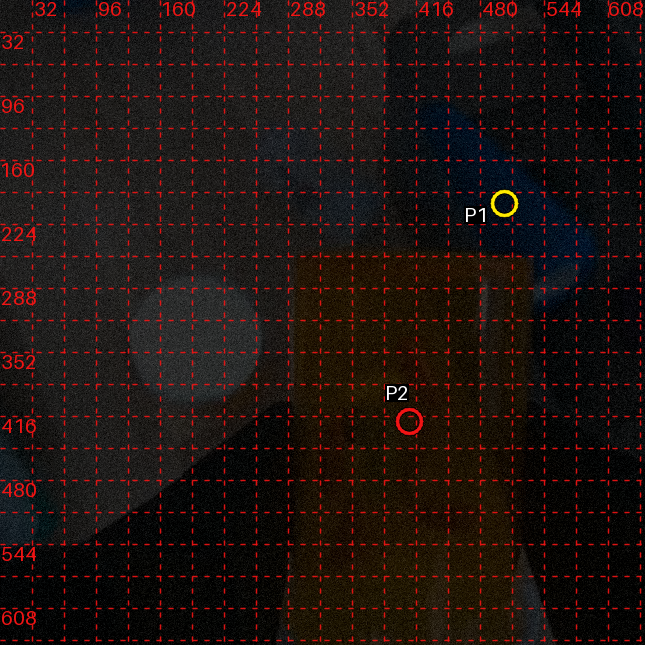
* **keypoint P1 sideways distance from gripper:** 48 mm right
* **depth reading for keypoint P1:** 225 mm
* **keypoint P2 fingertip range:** 27 mm
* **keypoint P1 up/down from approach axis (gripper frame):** 21 mm up
